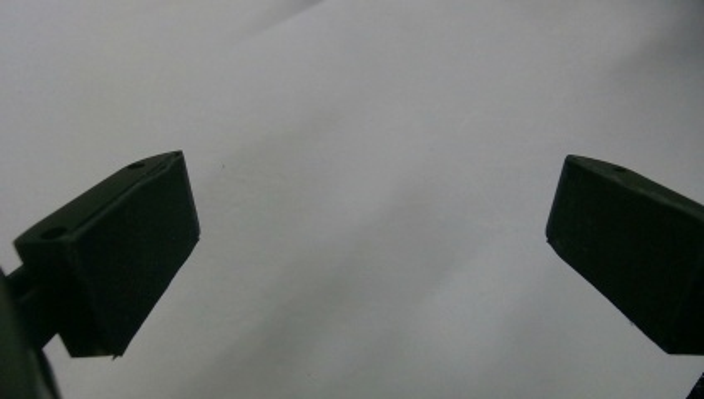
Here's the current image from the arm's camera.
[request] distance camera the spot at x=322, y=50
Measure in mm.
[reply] 223 mm
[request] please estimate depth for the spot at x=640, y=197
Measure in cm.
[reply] 7 cm
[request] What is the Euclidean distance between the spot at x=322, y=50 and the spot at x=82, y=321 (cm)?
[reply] 20 cm
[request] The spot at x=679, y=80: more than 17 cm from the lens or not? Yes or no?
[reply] Yes
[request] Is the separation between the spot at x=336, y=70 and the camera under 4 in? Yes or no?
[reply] No
